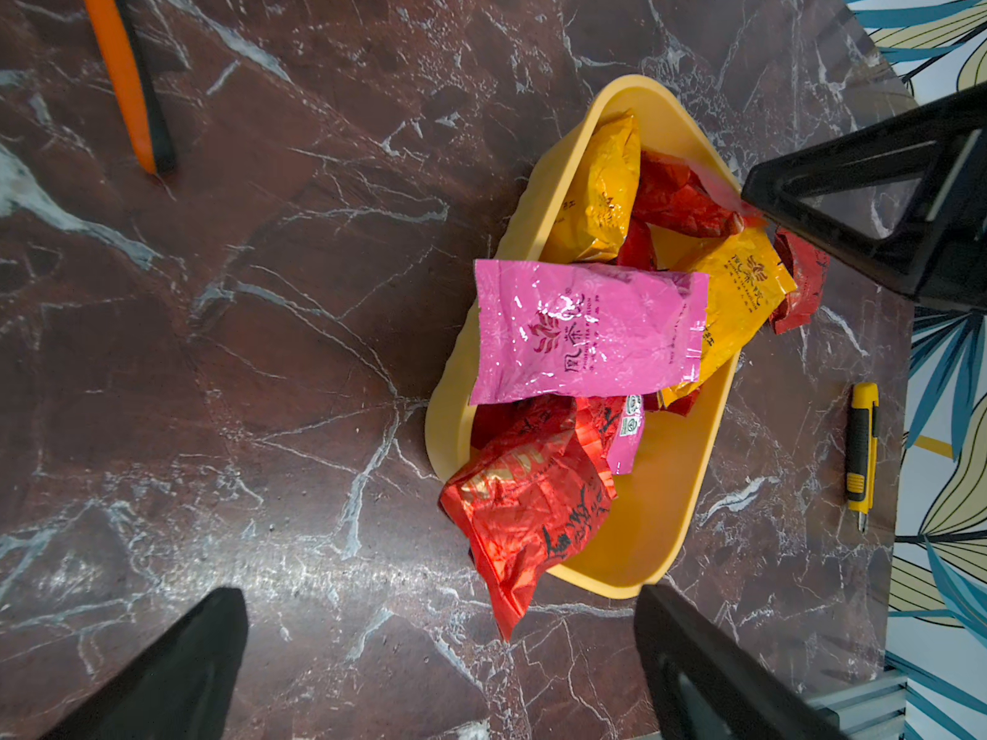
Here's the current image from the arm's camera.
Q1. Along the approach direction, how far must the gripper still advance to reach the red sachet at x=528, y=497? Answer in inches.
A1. 2.2

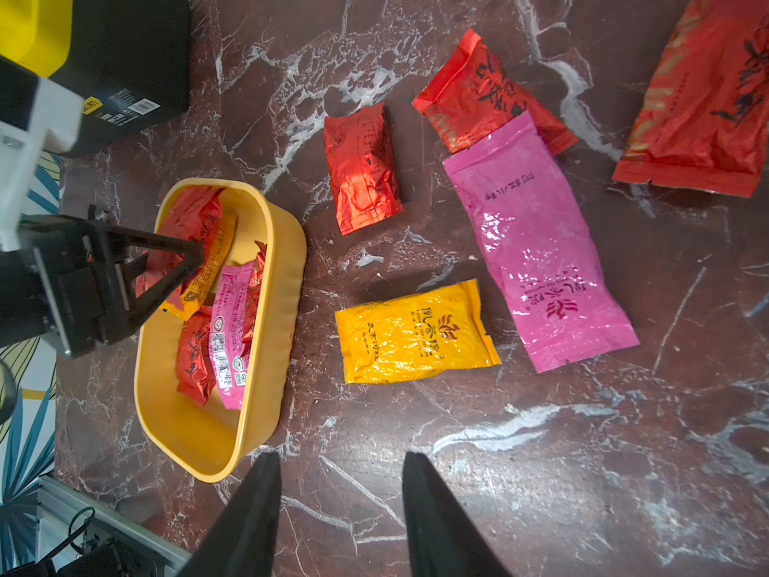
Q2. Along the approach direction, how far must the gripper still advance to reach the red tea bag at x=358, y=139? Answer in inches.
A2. 8.5

